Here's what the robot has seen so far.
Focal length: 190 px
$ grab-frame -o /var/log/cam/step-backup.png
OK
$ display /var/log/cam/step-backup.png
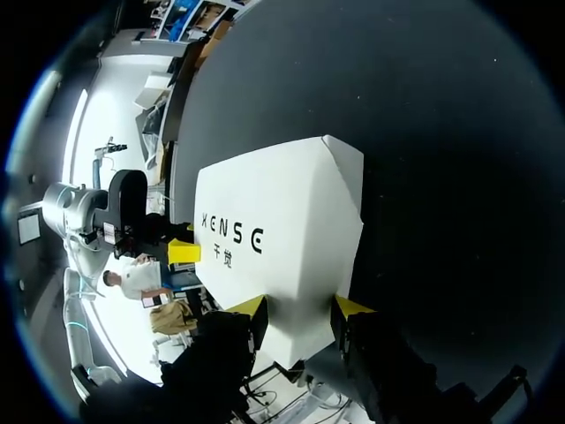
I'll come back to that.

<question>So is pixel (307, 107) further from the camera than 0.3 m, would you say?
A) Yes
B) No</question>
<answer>B) No</answer>
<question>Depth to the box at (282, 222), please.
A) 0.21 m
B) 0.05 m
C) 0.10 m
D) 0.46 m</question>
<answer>C) 0.10 m</answer>
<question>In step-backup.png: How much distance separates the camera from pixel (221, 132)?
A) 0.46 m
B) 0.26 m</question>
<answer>B) 0.26 m</answer>
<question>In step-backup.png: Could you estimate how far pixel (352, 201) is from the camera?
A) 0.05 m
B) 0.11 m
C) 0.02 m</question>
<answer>B) 0.11 m</answer>
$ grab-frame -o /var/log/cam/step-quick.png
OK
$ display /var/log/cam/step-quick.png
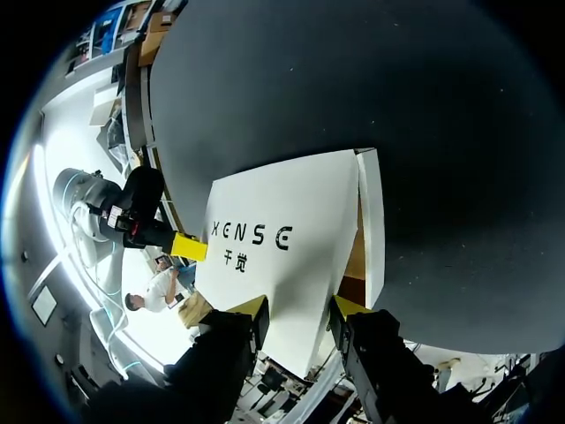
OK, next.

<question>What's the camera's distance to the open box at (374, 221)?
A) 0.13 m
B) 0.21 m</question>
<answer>A) 0.13 m</answer>
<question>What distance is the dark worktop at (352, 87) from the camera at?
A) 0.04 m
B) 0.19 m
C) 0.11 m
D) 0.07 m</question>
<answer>C) 0.11 m</answer>
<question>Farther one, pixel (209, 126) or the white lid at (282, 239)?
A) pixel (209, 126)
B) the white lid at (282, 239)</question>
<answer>A) pixel (209, 126)</answer>
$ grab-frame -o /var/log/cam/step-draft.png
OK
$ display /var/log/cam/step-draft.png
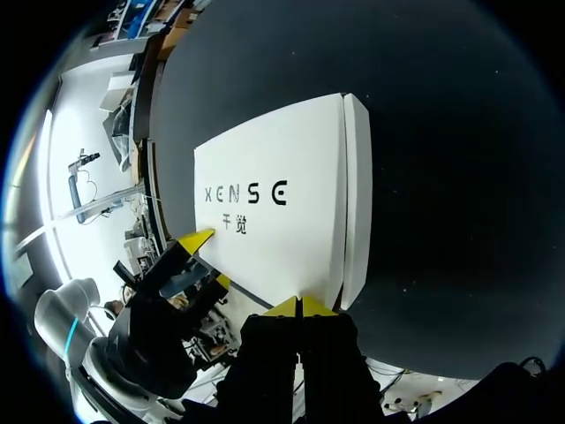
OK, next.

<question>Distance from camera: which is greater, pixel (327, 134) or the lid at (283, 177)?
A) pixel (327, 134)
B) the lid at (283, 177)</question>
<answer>B) the lid at (283, 177)</answer>
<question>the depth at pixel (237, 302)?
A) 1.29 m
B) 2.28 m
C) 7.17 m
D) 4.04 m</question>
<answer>B) 2.28 m</answer>
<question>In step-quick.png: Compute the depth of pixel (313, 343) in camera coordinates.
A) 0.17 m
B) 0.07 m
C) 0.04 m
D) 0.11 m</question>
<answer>D) 0.11 m</answer>
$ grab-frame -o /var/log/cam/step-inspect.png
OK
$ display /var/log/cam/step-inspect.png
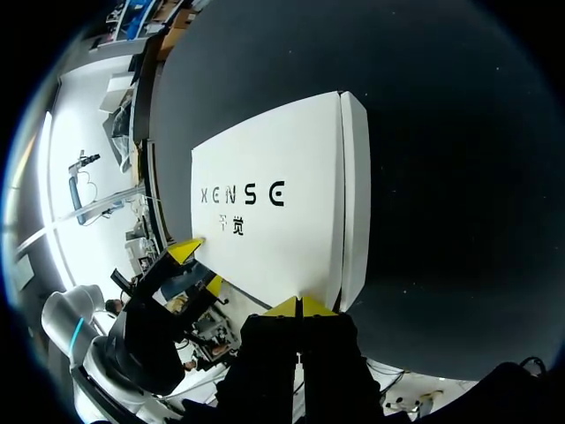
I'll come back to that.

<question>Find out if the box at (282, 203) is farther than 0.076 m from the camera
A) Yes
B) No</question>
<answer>A) Yes</answer>
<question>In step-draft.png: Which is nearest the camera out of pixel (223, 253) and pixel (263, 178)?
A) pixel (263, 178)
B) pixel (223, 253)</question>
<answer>A) pixel (263, 178)</answer>
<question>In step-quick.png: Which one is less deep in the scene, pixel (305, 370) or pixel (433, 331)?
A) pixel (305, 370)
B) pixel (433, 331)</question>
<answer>A) pixel (305, 370)</answer>
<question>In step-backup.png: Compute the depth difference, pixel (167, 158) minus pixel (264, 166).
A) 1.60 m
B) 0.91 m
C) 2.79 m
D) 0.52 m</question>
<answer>B) 0.91 m</answer>
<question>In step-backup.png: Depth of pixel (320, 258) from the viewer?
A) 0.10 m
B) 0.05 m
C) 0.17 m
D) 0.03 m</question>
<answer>A) 0.10 m</answer>
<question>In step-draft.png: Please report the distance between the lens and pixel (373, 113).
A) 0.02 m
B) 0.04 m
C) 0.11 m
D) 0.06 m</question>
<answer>C) 0.11 m</answer>
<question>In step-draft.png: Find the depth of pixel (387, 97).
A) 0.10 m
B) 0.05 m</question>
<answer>A) 0.10 m</answer>
